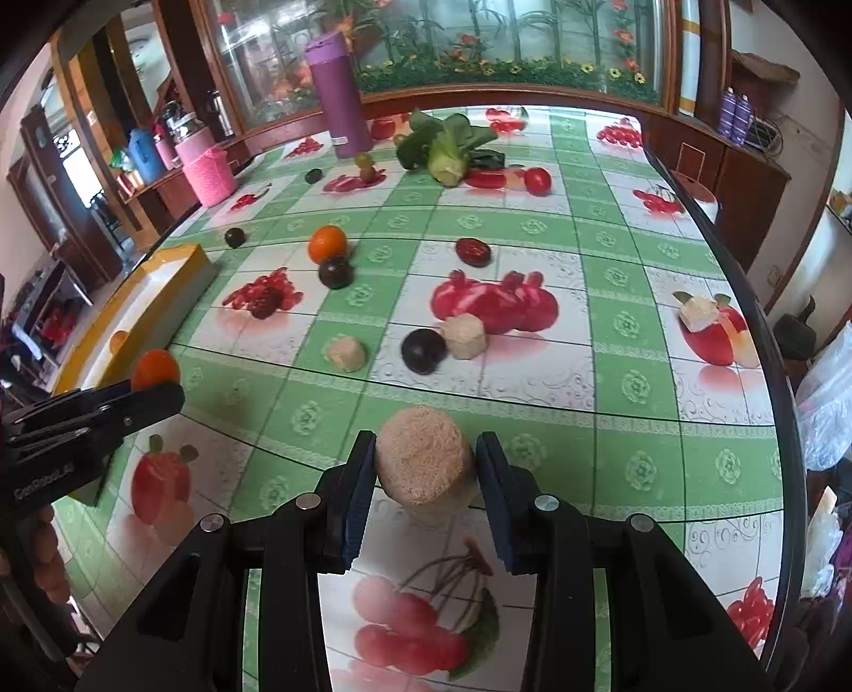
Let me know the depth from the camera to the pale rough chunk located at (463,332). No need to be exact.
185 mm
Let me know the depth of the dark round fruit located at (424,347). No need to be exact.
182 mm
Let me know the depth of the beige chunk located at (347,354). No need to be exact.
193 mm
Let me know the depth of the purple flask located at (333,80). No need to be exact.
336 mm
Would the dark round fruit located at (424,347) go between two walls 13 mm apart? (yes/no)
No
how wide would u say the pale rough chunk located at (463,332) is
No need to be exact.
23 mm
